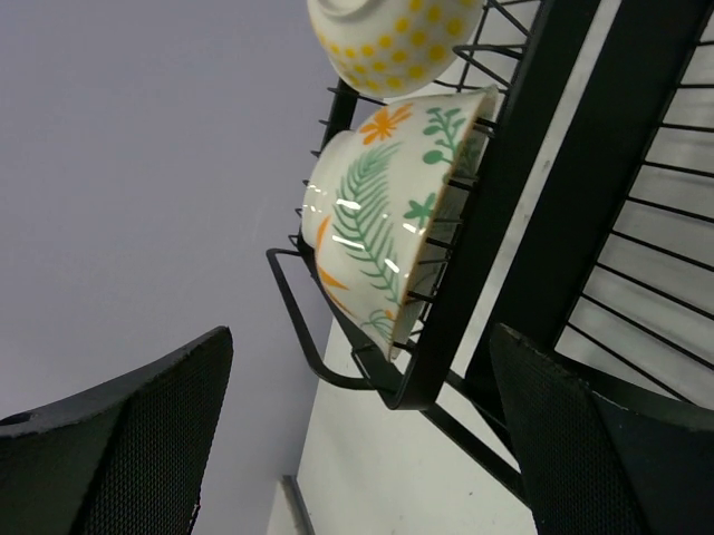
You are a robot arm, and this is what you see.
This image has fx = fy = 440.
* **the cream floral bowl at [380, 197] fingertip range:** 4 cm
